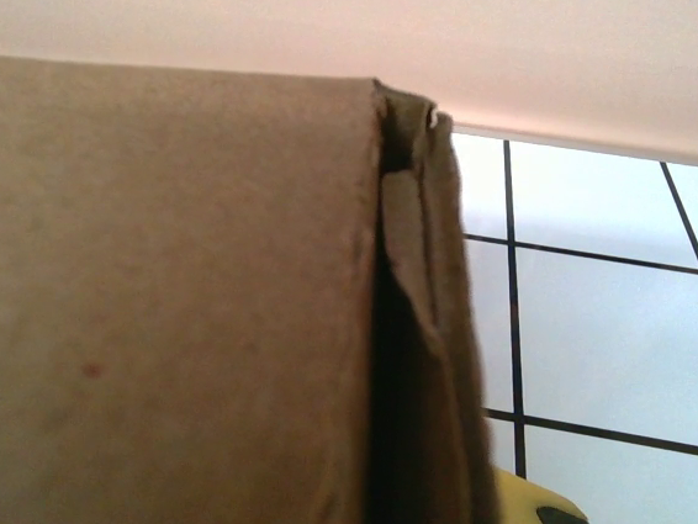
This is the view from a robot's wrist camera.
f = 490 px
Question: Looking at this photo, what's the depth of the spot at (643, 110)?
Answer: Approx. 33.0 cm.

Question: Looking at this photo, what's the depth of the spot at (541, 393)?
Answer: Approx. 19.8 cm.

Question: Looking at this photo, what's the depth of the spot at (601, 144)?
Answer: Approx. 32.6 cm.

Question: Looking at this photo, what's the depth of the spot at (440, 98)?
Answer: Approx. 34.7 cm.

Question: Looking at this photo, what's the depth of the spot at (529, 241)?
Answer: Approx. 25.9 cm.

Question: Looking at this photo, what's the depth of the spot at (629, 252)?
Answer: Approx. 25.6 cm.

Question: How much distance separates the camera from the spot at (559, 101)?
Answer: Approx. 33.5 cm.

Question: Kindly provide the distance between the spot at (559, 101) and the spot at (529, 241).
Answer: Approx. 13.4 cm.

